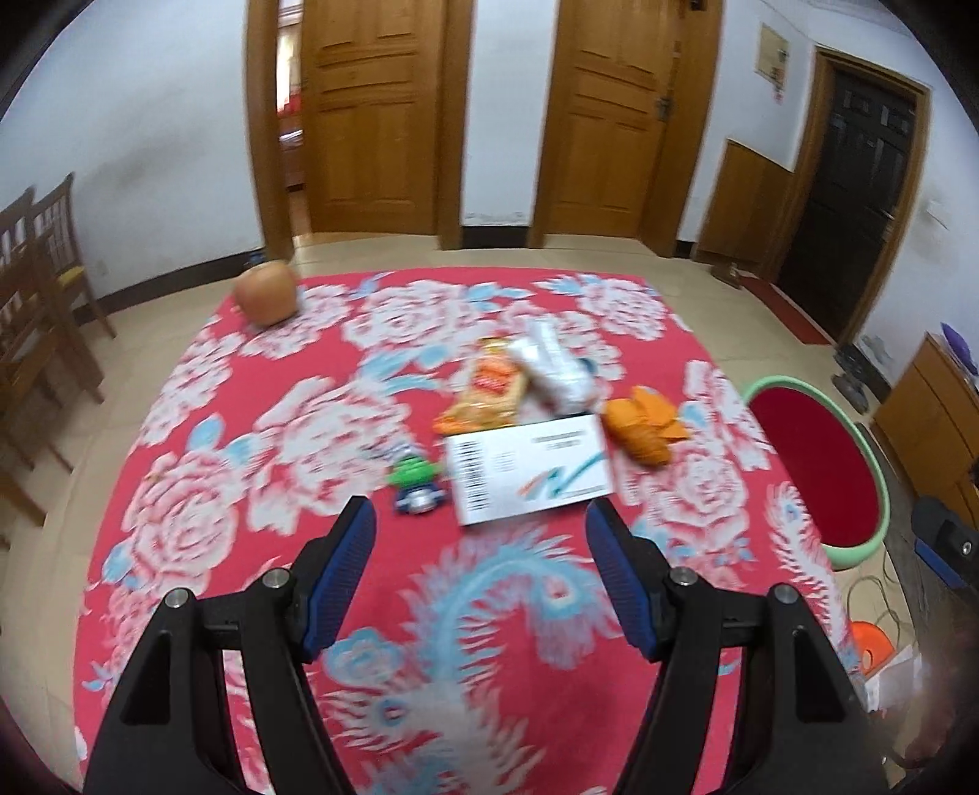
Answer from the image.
how wide the white printed box is (cm)? Digits only. Answer: 4.9
How far does the silvery wrapper lie from the point of view of this shot (cm)? Digits only. Answer: 24.9
Depth to the red floral tablecloth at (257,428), please. (in cm) Digits only. Answer: 24.2
dist the orange packet at (486,391) to the white printed box at (528,468) (cm)? Digits only. Answer: 7.1
how far is the red floral tablecloth from the silvery wrapper at (560,363) in real life
(in cm) Digits only. Answer: 22.4
